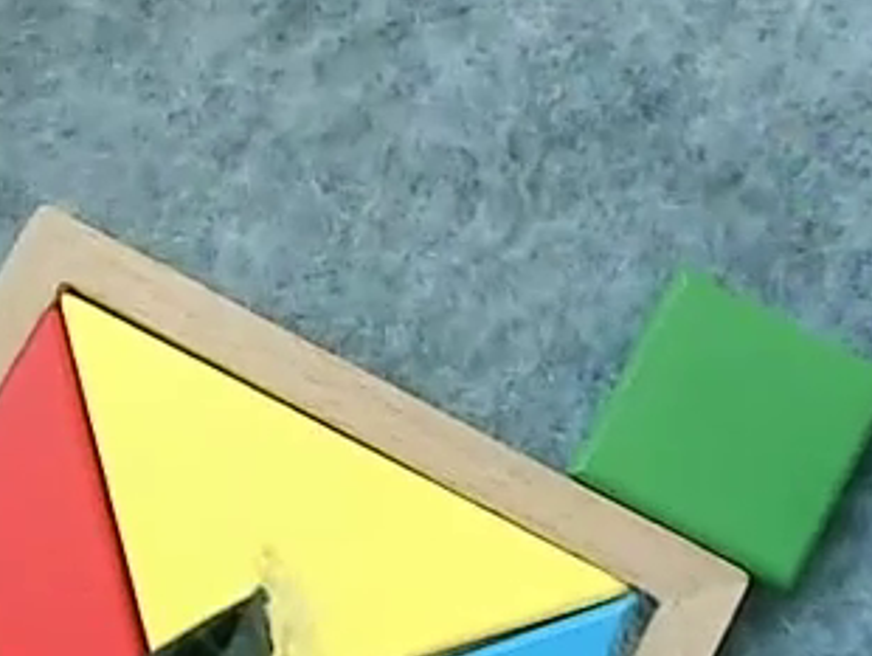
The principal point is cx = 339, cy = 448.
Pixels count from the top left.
where is the yellow triangle relative to the camera? answer as x, y, z in inches, using x right, y down, z forward.
(-0.3, 0.4, 7.4)
Report the vector from the camera to the green square as three numbers in inches, with axes x right, y down, z forward.
(2.3, -0.1, 7.3)
